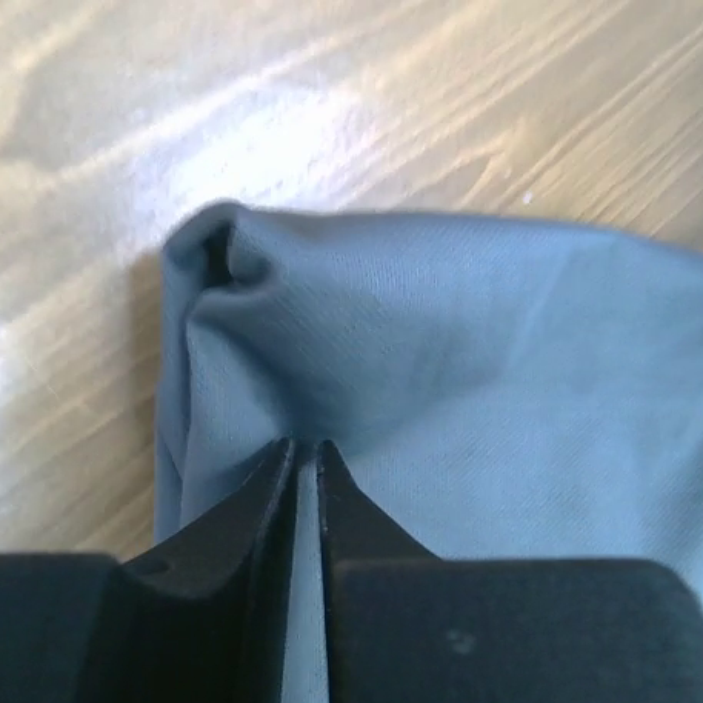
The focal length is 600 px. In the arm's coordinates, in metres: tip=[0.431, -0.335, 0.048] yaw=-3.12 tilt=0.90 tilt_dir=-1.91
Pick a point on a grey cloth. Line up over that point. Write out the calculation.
Grey cloth: at (533, 388)
Where the gripper would land: (271, 438)
Gap right in the image ~ 0.083 m
Gap up in the image ~ 0.013 m
Image right, in the arm's axes = (cos(yaw), sin(yaw)) = (cos(-3.12), sin(-3.12)) = (-1.000, -0.022)
Image up, in the arm's axes = (-sin(yaw), cos(yaw)) = (0.022, -1.000)
Move = gap right * image right + gap up * image up = 0.083 * (-1.000, -0.022) + 0.013 * (0.022, -1.000) = (-0.083, -0.015) m
New position = tip + move = (0.431, -0.335) + (-0.083, -0.015) = (0.348, -0.350) m
Distance to move = sqrt((-0.083)**2 + (-0.015)**2) = 0.084 m
Lined up already (within 0.02 m)? 0.084 >= 0.02, so no
